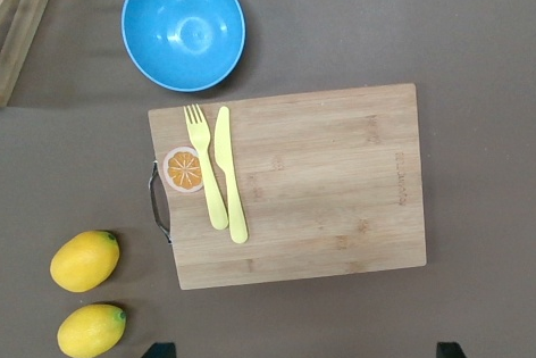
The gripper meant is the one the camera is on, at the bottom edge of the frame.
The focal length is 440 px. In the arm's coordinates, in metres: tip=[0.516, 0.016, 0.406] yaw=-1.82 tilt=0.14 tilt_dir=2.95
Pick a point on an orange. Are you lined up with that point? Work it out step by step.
Orange: at (181, 164)
Going straight down, the gripper lands at: (323, 162)
Error right in the picture ≈ -0.176 m
Error up in the picture ≈ 0.004 m
Picture right, in the arm's axes = (cos(yaw), sin(yaw)) = (cos(-1.82), sin(-1.82)) = (-0.247, -0.969)
Picture up, in the arm's axes = (-sin(yaw), cos(yaw)) = (0.969, -0.247)
Move = error right × picture right + error up × picture up = -0.176 × (-0.247, -0.969) + 0.004 × (0.969, -0.247) = (0.047, 0.170) m
Target = tip + move = (0.516, 0.016) + (0.047, 0.170) = (0.563, 0.186) m
Distance to move = √(0.047² + 0.170²) = 0.176 m
Lined up (within 0.02 m)? 0.176 ≥ 0.02, so no
